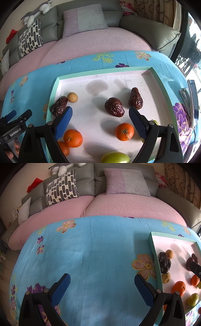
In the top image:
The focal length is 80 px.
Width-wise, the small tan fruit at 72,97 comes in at 26 mm.
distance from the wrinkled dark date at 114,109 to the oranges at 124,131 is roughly 47 mm
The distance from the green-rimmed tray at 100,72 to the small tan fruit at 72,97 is 97 mm.
